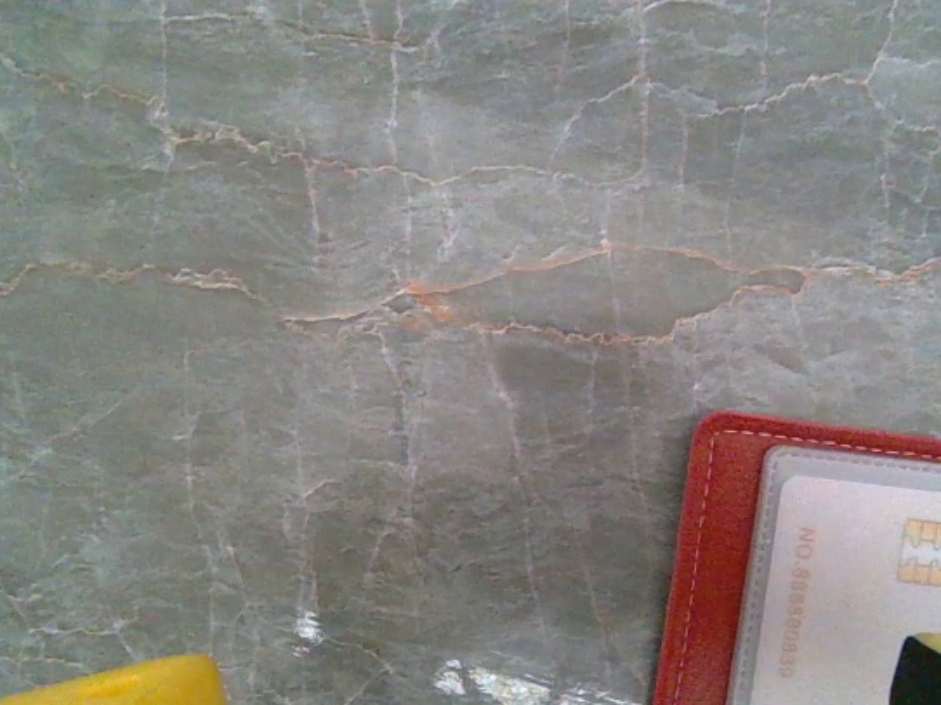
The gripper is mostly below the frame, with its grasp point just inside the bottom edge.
measured fingertip distance to the red card holder at pixel [731, 443] (mm): 53
TCP to the pale credit card at pixel [877, 565] along tool axis (mm): 27
hand lateral shift for the pale credit card at pixel [877, 565] (mm; use signs: + is right): 56
